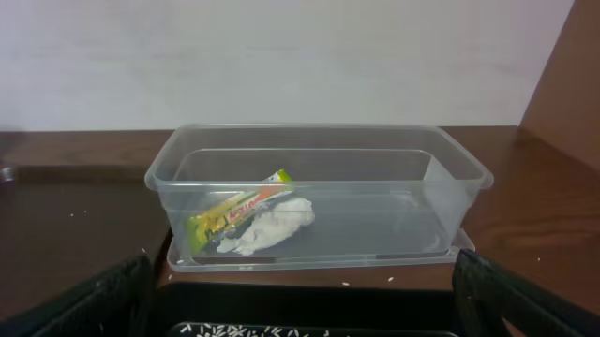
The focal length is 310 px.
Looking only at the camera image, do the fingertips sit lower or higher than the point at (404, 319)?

Higher

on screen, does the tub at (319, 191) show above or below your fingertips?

Above

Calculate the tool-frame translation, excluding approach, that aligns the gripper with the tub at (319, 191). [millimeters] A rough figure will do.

18 millimetres right and 61 millimetres down

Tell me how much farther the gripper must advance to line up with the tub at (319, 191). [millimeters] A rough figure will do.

About 166 millimetres

